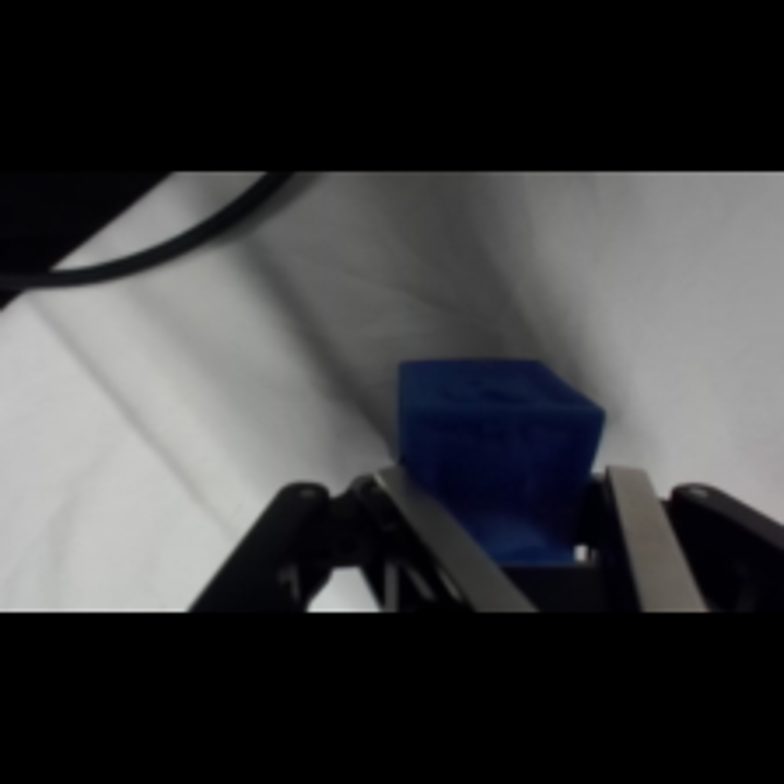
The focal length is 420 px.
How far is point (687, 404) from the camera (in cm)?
17.2
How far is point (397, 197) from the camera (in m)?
0.153
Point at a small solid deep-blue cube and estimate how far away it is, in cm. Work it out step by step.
Position in the image: (509, 446)
Edge pixels: (404, 463), (593, 463)
Span in the image = 593 - 404 = 189 px
Real span: about 5.2 cm
Distance from the camera = focal length * real span / span in the image = 420 * 5.2 / 189 = 11.6 cm
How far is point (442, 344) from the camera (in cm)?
16.9
